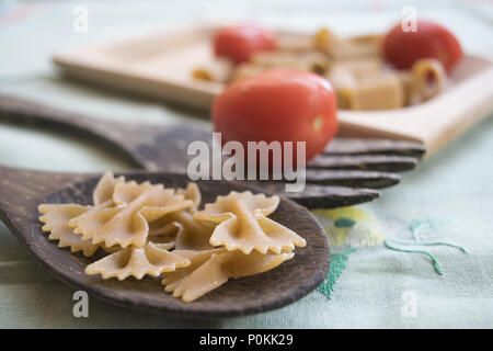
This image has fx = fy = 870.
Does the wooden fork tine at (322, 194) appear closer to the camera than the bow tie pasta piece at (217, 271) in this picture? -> no
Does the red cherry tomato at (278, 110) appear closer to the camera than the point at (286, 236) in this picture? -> no
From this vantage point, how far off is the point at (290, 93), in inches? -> 11.8
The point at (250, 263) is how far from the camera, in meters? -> 0.245
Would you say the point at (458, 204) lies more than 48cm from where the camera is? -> no
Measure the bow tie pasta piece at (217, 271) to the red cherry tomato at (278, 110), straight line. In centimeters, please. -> 8.0
